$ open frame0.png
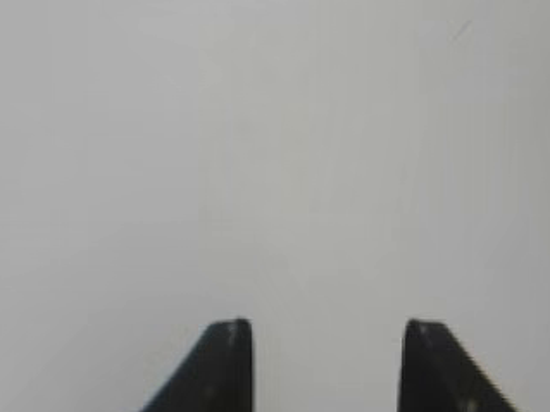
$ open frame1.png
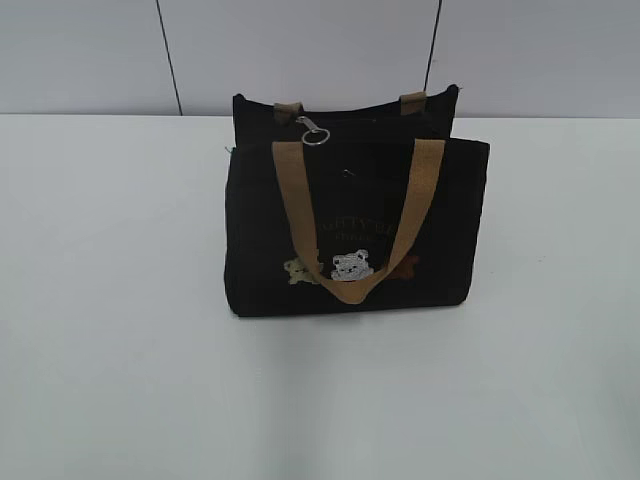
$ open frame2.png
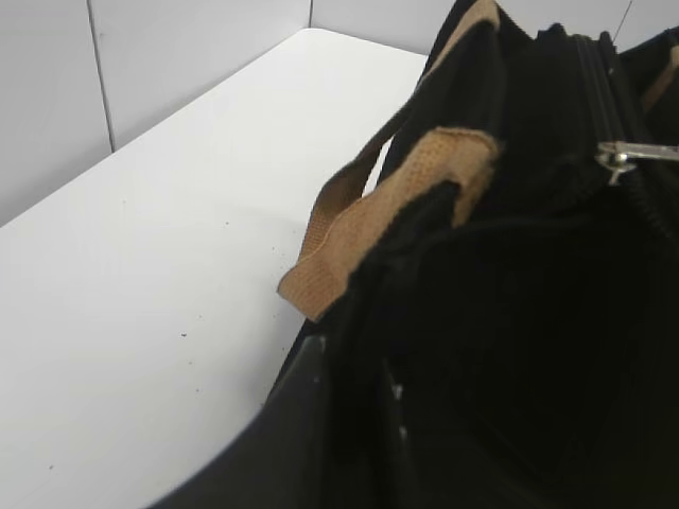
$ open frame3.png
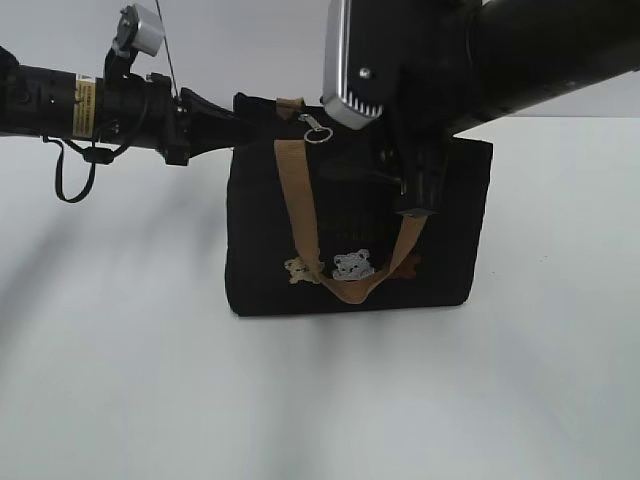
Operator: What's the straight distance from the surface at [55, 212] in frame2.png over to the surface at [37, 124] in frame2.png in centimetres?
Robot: 6.9 centimeters or so.
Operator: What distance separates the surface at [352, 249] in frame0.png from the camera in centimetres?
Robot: 37.1 centimeters.
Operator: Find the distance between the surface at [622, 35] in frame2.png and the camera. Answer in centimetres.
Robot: Somewhere near 69.6 centimeters.
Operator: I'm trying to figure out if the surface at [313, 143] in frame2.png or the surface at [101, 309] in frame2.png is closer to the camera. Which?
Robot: the surface at [101, 309] in frame2.png
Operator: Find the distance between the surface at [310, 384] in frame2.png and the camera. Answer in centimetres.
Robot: 9.4 centimeters.
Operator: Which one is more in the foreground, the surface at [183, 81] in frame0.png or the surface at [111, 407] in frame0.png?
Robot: The nearer one is the surface at [111, 407] in frame0.png.
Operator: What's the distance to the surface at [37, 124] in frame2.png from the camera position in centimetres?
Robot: Estimated at 39.3 centimeters.
